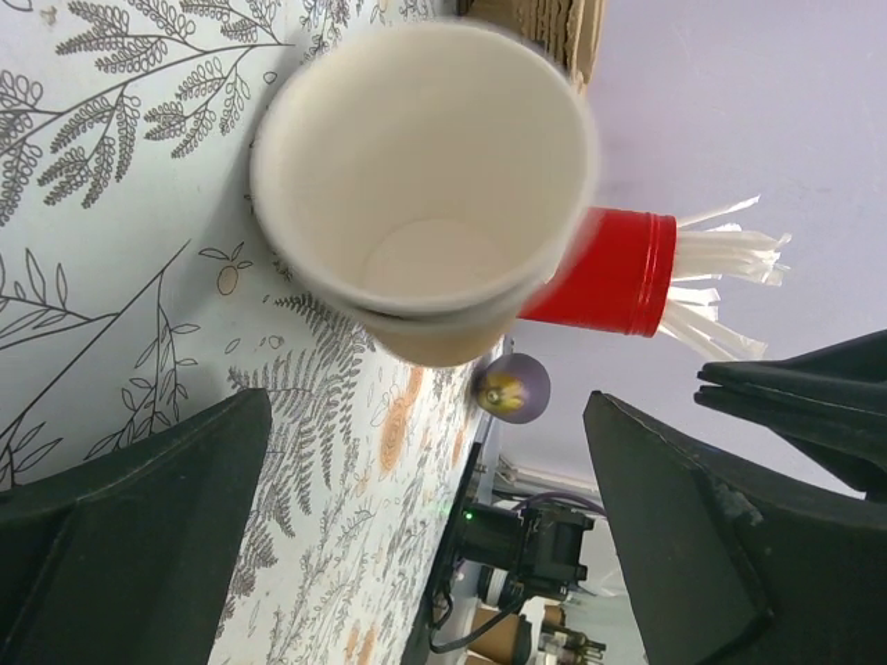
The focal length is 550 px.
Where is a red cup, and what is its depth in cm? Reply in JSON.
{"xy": [611, 290], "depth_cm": 42.6}
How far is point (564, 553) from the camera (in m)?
0.52
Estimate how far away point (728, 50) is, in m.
0.50
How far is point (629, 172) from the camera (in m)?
0.59
